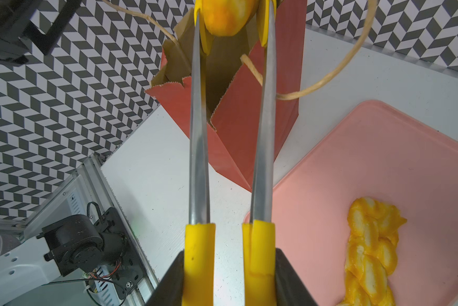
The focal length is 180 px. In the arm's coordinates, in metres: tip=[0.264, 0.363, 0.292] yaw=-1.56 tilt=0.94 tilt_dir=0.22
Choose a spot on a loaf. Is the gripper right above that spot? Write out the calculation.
Loaf: at (368, 246)
Spot straight below the gripper: (224, 255)
Error right in the picture ~ 0.174 m
Error up in the picture ~ 0.004 m
Picture right, in the arm's axes = (cos(yaw), sin(yaw)) = (cos(-1.56), sin(-1.56)) = (0.011, -1.000)
Picture up, in the arm's axes = (-sin(yaw), cos(yaw)) = (1.000, 0.011)
Move = error right * picture right + error up * picture up = 0.174 * (0.011, -1.000) + 0.004 * (1.000, 0.011) = (0.006, -0.174) m
New position = tip + move = (0.264, 0.363) + (0.006, -0.174) = (0.270, 0.189) m
Distance to move = sqrt(0.006**2 + (-0.174)**2) = 0.174 m
Lined up (within 0.02 m)? 0.174 >= 0.02, so no
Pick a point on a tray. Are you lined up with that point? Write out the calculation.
Tray: at (363, 153)
Spot straight below the gripper: (224, 255)
Error right in the picture ~ 0.216 m
Error up in the picture ~ 0.158 m
Picture right, in the arm's axes = (cos(yaw), sin(yaw)) = (cos(-1.56), sin(-1.56)) = (0.011, -1.000)
Picture up, in the arm's axes = (-sin(yaw), cos(yaw)) = (1.000, 0.011)
Move = error right * picture right + error up * picture up = 0.216 * (0.011, -1.000) + 0.158 * (1.000, 0.011) = (0.160, -0.214) m
New position = tip + move = (0.264, 0.363) + (0.160, -0.214) = (0.424, 0.149) m
Distance to move = sqrt(0.160**2 + (-0.214)**2) = 0.267 m
Lined up (within 0.02 m)? 0.267 >= 0.02, so no
